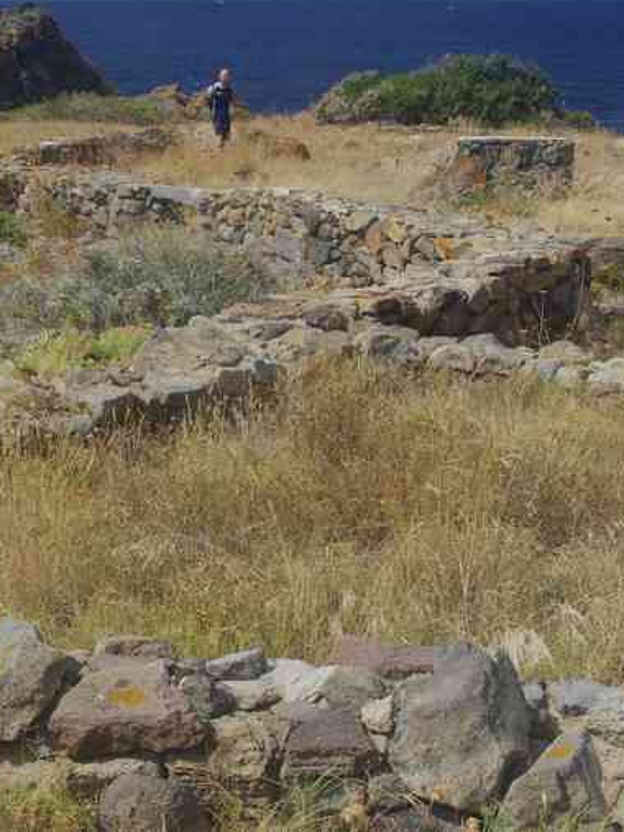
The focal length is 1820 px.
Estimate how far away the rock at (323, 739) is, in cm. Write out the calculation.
Opposite edges: (279, 752), (380, 752)
Real span ≈ 23.9 cm
Span in the image = 380 - 279 = 101 px
Distance = focal length * real span / span in the image = 1820 * 23.9 / 101 = 430.7 cm
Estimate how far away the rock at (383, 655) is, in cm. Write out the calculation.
Opposite edges: (329, 652), (433, 665)
Real span ≈ 27.0 cm
Span in the image = sqrt((433 - 329)^2 + (665 - 652)^2) = 105 px
Distance = focal length * real span / span in the image = 1820 * 27.0 / 105 = 468.0 cm
